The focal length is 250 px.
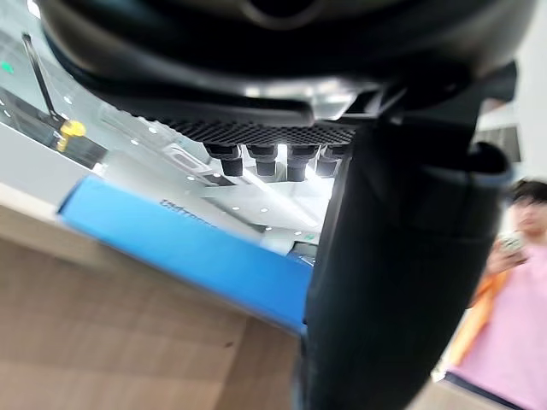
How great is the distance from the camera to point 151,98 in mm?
51

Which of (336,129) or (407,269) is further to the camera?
(336,129)

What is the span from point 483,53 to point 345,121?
29 mm

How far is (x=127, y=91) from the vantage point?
50 mm

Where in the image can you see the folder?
[172, 243]

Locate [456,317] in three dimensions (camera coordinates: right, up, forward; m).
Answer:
(0.034, -0.020, 0.051)

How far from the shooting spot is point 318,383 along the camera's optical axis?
0.219 feet

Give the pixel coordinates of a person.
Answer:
(503, 316)

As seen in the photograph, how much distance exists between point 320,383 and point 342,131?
0.07 metres

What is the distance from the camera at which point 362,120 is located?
6.4cm

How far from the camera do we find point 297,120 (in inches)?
2.18

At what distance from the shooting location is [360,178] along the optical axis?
1.94 inches

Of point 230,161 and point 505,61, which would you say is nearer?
point 505,61

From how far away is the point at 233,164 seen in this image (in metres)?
0.16

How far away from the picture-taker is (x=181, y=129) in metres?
0.07

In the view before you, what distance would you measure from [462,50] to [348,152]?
0.03 meters

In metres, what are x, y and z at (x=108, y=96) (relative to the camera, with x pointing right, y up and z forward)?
(-0.037, 0.025, 0.052)

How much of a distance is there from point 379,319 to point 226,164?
0.13 metres

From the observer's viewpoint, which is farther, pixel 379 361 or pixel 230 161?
pixel 230 161
